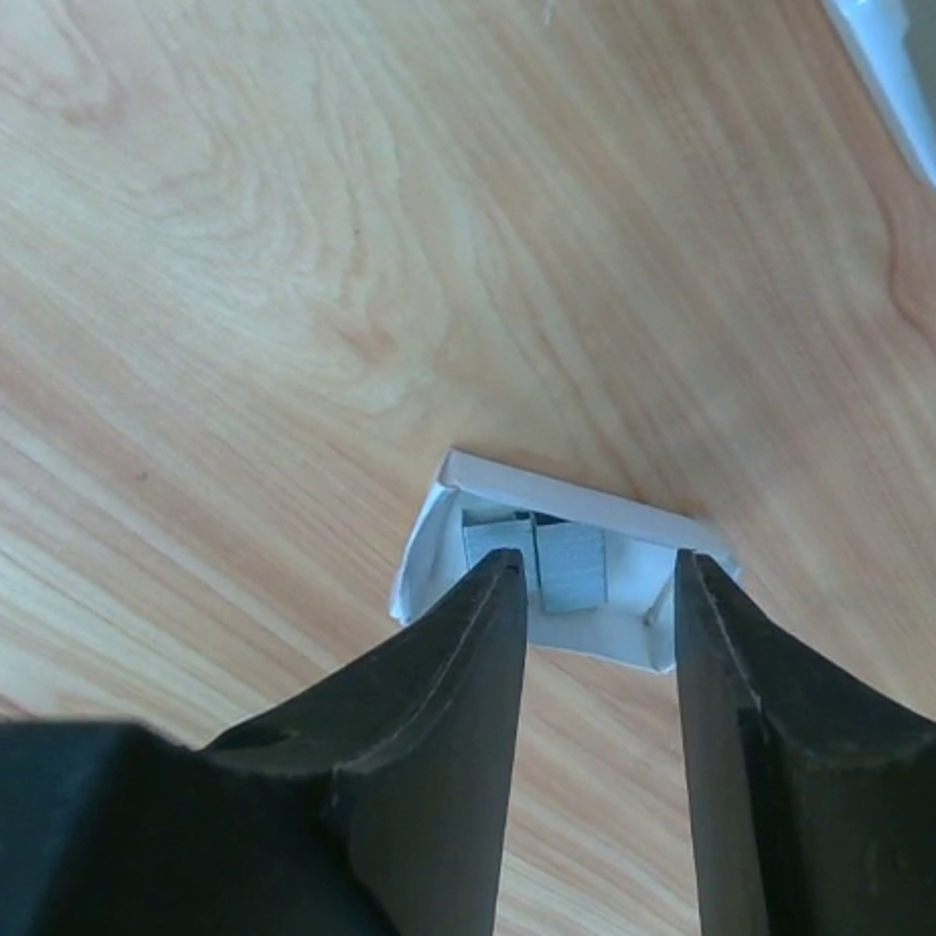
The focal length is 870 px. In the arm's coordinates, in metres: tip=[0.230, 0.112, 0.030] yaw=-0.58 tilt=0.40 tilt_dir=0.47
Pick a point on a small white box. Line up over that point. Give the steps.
Small white box: pixel (625, 631)
Going straight down, the gripper lands at: (555, 529)
Offset right in the picture ≈ 0.012 m
Offset up in the picture ≈ -0.024 m
Picture right, in the arm's axes = (cos(yaw), sin(yaw)) = (cos(-0.58), sin(-0.58)) = (0.836, -0.548)
Picture up, in the arm's axes = (-sin(yaw), cos(yaw)) = (0.548, 0.836)
Move = offset right × picture right + offset up × picture up = 0.012 × (0.836, -0.548) + (-0.024) × (0.548, 0.836) = (-0.003, -0.027) m
Target = tip + move = (0.230, 0.112) + (-0.003, -0.027) = (0.227, 0.085) m
Length of the move = √((-0.003)² + (-0.027)²) = 0.027 m
Already lined up (within 0.02 m)? 0.027 ≥ 0.02, so no
